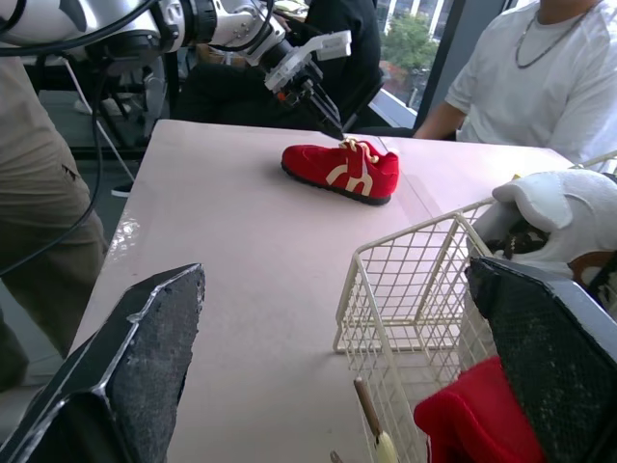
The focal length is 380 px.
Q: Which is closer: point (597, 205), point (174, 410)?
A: Point (174, 410)
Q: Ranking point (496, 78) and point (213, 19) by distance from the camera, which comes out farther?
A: Point (496, 78)
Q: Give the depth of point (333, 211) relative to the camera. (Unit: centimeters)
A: 47.9 centimetres
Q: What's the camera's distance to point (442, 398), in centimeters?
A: 11.0 centimetres
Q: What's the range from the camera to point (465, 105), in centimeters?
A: 110.7 centimetres
